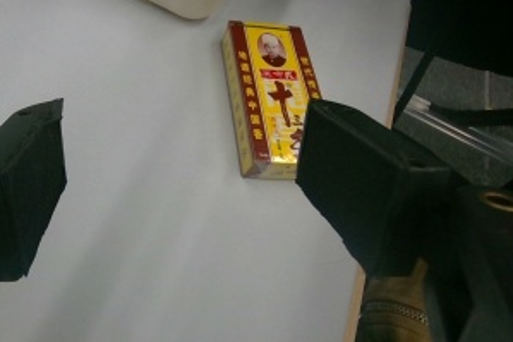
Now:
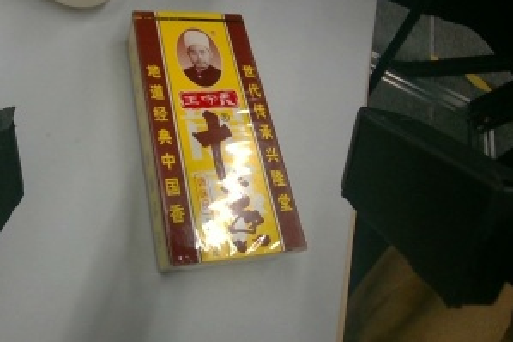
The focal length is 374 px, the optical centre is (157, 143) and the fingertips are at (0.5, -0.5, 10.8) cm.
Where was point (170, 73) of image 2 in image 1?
[253, 57]
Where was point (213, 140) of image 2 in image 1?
[280, 97]
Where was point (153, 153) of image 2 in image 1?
[242, 101]
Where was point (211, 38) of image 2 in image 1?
[280, 39]
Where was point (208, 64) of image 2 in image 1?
[277, 54]
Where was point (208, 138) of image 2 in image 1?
[277, 95]
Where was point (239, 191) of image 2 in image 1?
[296, 127]
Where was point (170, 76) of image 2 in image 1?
[253, 59]
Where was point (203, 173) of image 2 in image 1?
[274, 114]
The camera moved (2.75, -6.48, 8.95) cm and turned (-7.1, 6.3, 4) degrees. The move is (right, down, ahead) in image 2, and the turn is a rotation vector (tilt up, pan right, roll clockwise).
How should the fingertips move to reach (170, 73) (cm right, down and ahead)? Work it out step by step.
Match in image 1: (253, 57)
Lens distortion: small
Without the rotation = (253, 57) rotated by (7.1, -6.3, -4) degrees = (205, 4)
Shift in y = 4 - 73 = -69 px
Pixels from centre = 4 - 143 = -139 px
Depth = (focal length × move down - pixels from centre × move ahead) / shift = (374 × (-6.48) - (-139) × 8.95) / (-69) = (-2423.52 - (-1244.05)) / (-69) = -1179.47 / (-69) = 17.1 cm
Right of the camera = (x - centre x) × depth / focal length = (170 - 157) × 17.1 / 374 = 0.6 cm
Down from the camera = (y - centre y) × depth / focal length = (73 - 143) × 17.1 / 374 = -3.2 cm
Offset = (right, down, depth) - fingertips = (0.6, -3.2, 17.1) - (0.5, -0.5, 10.8) = (0.1, -2.7, 6.3) cm
Between the fingers? no
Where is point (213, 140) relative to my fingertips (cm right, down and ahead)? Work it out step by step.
Match in image 1: (280, 97)
Lens distortion: small
Without the rotation = (280, 97) rotated by (7.1, -6.3, -4) degrees = (233, 44)
Shift in y = 44 - 140 = -96 px
Pixels from centre = 44 - 143 = -99 px
Depth = (focal length × move down - pixels from centre × move ahead) / shift = (374 × (-6.48) - (-99) × 8.95) / (-96) = (-2423.52 - (-886.05)) / (-96) = -1537.47 / (-96) = 16.0 cm
Right of the camera = (x - centre x) × depth / focal length = (213 - 157) × 16.0 / 374 = 2.4 cm
Down from the camera = (y - centre y) × depth / focal length = (140 - 143) × 16.0 / 374 = -0.1 cm
Offset = (right, down, depth) - fingertips = (2.4, -0.1, 16.0) - (0.5, -0.5, 10.8) = (1.9, 0.4, 5.2) cm
Between the fingers? no
